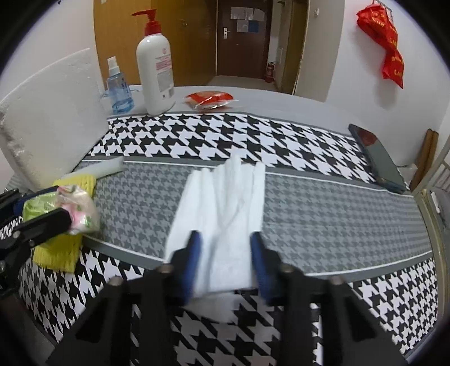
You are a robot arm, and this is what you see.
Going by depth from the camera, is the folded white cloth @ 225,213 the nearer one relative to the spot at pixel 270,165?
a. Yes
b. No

a

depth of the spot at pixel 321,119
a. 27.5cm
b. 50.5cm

a

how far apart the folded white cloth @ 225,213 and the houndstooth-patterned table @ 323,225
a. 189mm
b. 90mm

b

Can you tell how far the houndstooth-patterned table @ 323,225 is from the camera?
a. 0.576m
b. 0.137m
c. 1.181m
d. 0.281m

b

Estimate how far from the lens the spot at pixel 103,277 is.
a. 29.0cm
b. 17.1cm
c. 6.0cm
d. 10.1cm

d

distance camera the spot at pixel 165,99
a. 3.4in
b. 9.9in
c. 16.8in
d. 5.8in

b

